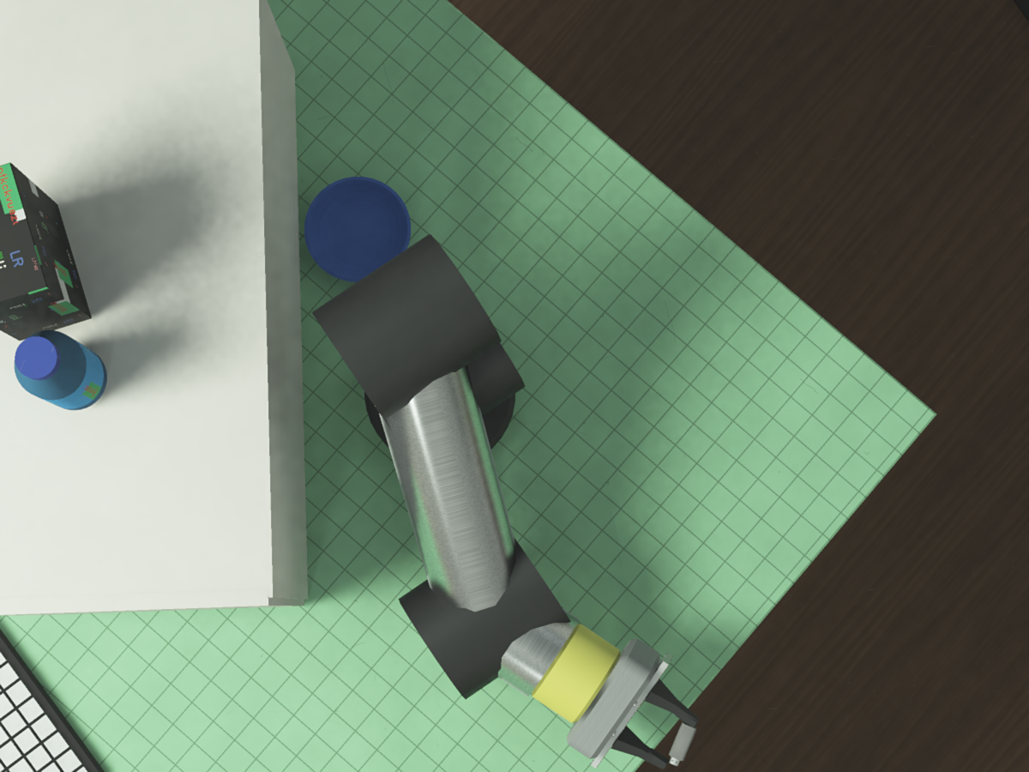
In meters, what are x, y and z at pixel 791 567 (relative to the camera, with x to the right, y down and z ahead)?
(0.249, 0.163, 1.951)

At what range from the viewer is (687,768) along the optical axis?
2832 millimetres

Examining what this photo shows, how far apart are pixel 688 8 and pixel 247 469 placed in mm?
1463

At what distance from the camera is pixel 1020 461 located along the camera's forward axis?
2.875 m

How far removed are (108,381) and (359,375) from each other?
0.642ft

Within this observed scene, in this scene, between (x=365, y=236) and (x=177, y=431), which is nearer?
(x=177, y=431)

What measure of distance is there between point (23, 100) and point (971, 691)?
1636mm

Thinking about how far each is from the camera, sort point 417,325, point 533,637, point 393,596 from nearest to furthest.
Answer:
point 417,325 → point 533,637 → point 393,596

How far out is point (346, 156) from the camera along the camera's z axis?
1.989 metres

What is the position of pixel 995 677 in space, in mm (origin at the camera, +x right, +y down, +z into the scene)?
(633, 383, 2845)

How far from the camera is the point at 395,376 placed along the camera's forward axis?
1.667 meters

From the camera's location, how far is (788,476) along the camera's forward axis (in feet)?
6.430

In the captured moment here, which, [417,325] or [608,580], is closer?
[417,325]

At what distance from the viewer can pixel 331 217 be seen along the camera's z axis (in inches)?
77.89

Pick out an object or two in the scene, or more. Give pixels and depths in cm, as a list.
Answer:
- bottle [60,370]: 155.4 cm

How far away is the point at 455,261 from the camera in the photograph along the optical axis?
1979mm

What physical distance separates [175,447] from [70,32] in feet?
1.110

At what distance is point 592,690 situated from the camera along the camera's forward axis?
1.815 meters
